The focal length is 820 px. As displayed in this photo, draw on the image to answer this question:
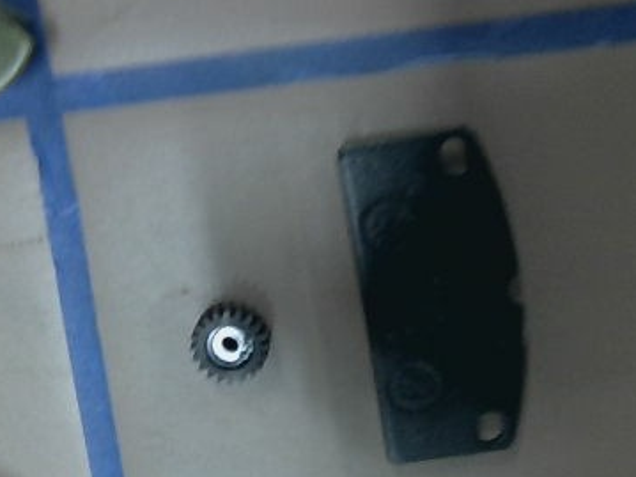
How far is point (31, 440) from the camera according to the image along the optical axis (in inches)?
9.28

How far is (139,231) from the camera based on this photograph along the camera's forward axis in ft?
0.740

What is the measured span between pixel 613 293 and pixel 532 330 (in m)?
0.023

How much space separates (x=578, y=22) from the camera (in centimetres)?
21.8

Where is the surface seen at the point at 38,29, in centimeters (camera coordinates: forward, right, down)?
(21.7, -7.4, -5.5)

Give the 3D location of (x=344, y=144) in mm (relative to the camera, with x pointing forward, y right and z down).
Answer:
(222, 7, -25)

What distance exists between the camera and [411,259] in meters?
0.217

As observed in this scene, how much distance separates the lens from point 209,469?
23.7 cm

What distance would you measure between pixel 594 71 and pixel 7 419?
188 mm

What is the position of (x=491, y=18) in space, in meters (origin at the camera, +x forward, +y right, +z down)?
(0.218, 0.043, -0.055)

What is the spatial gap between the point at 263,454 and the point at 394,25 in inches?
4.87

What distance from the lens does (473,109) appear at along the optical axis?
0.221m

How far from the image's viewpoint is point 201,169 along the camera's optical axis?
223 mm

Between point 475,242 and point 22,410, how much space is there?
13.8 cm

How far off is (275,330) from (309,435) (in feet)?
0.108

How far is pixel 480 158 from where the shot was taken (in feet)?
0.707

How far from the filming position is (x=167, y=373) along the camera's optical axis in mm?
233

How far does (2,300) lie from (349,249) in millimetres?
100
